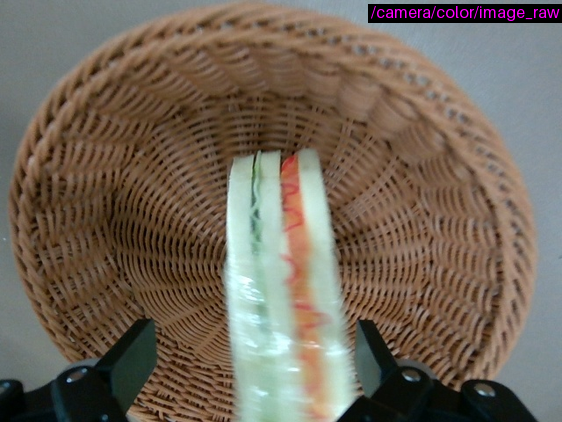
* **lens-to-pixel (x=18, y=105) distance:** 21.9 centimeters
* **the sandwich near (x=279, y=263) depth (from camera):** 16.2 centimeters
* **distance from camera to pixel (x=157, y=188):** 22.0 centimeters
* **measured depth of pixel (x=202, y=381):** 27.3 centimeters
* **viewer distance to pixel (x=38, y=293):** 21.0 centimeters
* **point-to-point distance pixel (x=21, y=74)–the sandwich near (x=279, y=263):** 20.2 centimeters
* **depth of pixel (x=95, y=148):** 19.2 centimeters
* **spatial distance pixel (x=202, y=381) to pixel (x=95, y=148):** 19.4 centimeters
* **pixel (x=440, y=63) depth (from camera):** 18.5 centimeters
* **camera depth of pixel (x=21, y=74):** 21.1 centimeters
